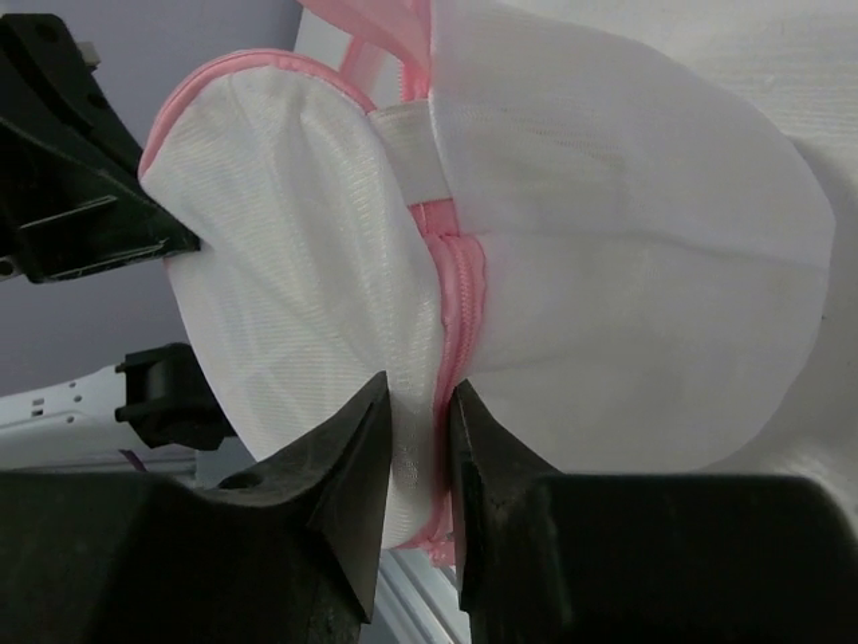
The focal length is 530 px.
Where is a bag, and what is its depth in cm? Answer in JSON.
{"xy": [577, 264], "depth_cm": 16.2}
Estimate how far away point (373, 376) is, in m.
0.147
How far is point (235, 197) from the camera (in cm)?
16.3
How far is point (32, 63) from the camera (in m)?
0.205
